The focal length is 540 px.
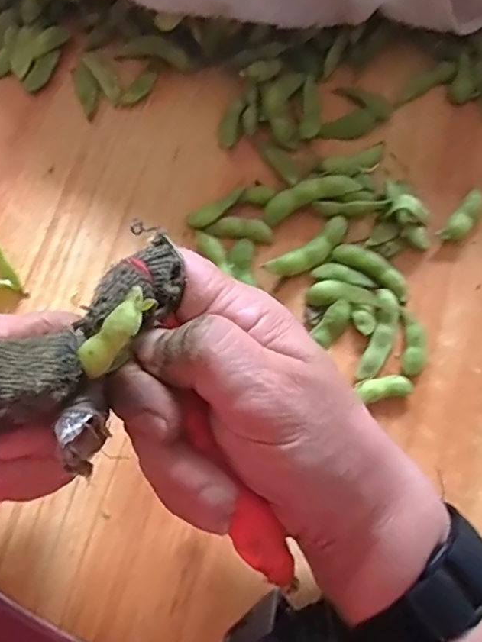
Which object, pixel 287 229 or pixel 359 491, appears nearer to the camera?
pixel 359 491

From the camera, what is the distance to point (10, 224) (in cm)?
31.4

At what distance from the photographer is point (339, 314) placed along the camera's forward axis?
29.4cm

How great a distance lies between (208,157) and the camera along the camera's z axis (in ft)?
1.055

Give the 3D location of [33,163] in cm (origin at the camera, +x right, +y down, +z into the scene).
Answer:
(-12.4, -9.4, 32.0)

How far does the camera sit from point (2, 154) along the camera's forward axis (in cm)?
32.1

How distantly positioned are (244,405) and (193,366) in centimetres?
2.0

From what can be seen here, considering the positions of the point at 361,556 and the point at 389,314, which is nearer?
the point at 361,556

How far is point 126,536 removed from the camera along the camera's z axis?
27.5 centimetres

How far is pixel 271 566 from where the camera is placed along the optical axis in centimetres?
20.5

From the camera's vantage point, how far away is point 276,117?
12.36 inches

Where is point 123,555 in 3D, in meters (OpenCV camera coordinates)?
(-0.058, 0.116, 0.273)

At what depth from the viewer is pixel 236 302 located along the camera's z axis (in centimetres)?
19.4

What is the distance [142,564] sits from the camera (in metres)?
0.272

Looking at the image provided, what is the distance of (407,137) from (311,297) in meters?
0.117

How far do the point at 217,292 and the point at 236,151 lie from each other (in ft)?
0.512

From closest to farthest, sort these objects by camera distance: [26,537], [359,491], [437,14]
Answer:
[359,491] < [26,537] < [437,14]

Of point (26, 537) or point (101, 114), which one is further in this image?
point (101, 114)

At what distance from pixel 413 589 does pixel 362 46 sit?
0.298 metres

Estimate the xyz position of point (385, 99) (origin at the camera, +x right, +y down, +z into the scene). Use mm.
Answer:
(88, -135, 328)

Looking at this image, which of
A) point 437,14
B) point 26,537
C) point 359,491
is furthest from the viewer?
point 437,14

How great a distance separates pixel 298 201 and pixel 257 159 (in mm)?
41

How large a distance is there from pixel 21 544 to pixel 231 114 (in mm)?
260
